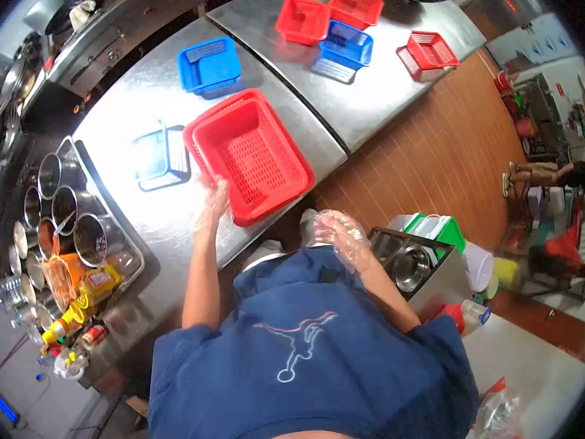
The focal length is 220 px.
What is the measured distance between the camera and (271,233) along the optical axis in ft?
4.34

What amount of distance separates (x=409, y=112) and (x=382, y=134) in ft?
1.45

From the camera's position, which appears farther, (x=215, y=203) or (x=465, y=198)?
(x=465, y=198)

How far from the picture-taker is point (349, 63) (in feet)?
1.99

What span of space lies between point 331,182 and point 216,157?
105.9 centimetres

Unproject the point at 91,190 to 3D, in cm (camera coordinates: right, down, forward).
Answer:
(-67.3, -10.2, 52.2)

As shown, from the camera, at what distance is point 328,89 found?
646 millimetres

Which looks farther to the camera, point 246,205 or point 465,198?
point 465,198

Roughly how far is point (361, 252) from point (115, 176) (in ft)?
2.48

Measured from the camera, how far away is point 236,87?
0.58 meters

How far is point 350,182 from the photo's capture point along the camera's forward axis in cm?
155.9

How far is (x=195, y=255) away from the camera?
1.353 ft

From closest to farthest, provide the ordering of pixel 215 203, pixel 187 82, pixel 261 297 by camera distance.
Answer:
1. pixel 261 297
2. pixel 215 203
3. pixel 187 82

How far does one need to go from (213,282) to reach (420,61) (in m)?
1.08

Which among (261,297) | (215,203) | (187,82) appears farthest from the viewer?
(187,82)

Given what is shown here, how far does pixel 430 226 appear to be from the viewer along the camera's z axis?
45.52 inches

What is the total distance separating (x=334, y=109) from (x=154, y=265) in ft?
2.48

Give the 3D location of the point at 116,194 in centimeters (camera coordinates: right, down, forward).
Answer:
(-57.4, -8.6, 56.3)

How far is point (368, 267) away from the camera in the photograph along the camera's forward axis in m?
0.44

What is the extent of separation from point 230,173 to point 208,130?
0.13 meters

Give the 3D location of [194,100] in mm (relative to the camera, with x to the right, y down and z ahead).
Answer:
(-293, -361, 562)

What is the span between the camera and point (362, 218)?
153.7 centimetres
